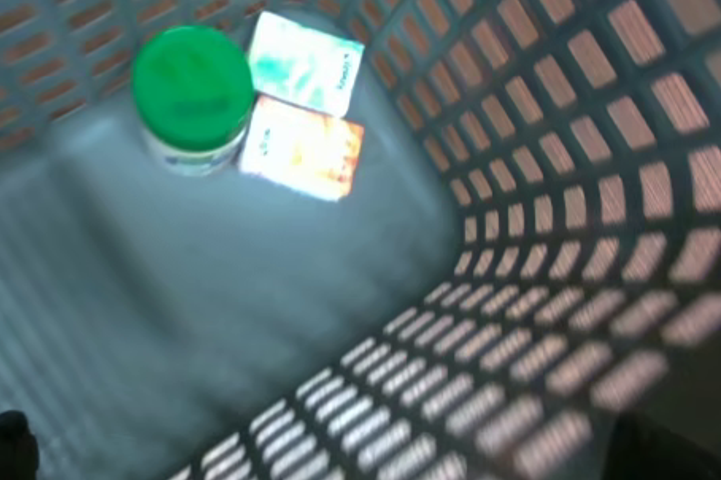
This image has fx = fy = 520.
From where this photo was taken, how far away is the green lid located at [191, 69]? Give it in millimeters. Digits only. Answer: 277
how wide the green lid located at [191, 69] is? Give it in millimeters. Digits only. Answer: 62
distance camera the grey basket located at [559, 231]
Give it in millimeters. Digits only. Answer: 286
